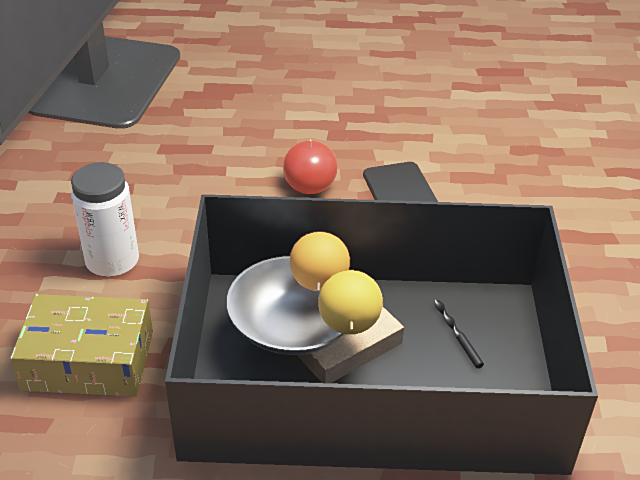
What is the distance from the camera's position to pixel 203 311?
40.87 inches

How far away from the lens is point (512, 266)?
1.073m

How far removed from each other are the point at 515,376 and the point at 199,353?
33.5cm

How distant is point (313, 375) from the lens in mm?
986

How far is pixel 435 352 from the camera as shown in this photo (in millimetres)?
1013

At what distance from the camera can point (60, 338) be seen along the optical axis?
3.128ft

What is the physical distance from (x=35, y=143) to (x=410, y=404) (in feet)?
2.310

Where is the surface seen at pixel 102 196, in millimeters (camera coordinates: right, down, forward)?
(-234, -47, 1012)

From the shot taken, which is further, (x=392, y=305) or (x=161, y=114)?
(x=161, y=114)

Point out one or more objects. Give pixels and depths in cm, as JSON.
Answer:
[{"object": "jar", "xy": [104, 218], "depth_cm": 102.9}]

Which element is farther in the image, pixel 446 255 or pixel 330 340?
pixel 446 255

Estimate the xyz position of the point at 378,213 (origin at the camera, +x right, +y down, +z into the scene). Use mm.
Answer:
(64, -29, 1026)

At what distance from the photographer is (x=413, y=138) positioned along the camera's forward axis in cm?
130.8

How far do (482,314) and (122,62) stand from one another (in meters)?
0.700

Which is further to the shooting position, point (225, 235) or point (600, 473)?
point (225, 235)

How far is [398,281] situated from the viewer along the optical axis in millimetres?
1093

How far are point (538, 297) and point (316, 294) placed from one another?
0.249 metres

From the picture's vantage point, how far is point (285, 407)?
2.779 ft
